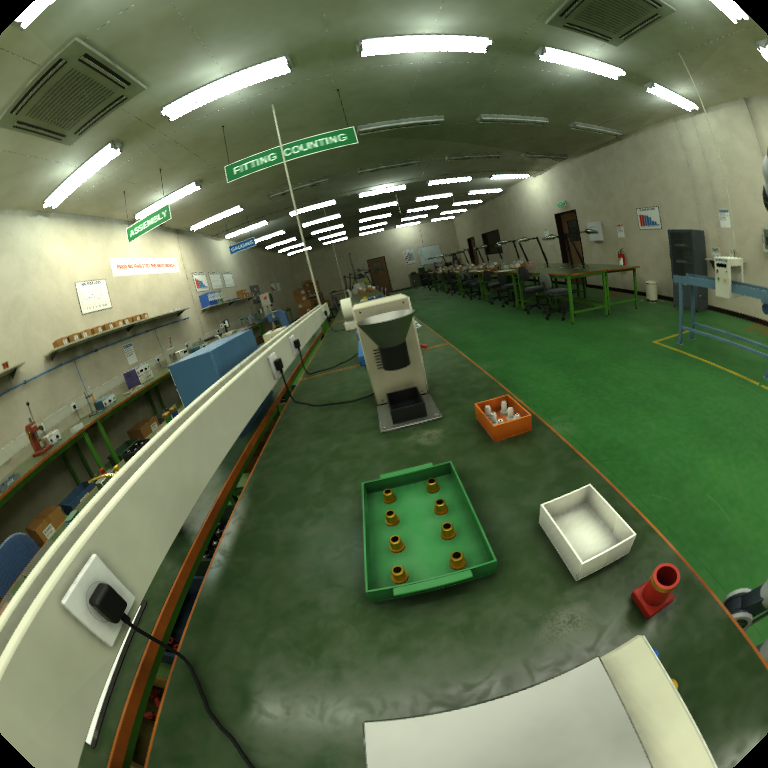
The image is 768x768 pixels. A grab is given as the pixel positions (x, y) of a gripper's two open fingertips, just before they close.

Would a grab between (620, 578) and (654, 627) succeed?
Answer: No

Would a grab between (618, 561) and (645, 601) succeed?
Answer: No

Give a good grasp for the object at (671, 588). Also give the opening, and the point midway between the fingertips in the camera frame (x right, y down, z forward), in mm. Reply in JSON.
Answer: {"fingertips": [[640, 568], [673, 614]], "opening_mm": 80, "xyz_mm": [310, 235, 201]}

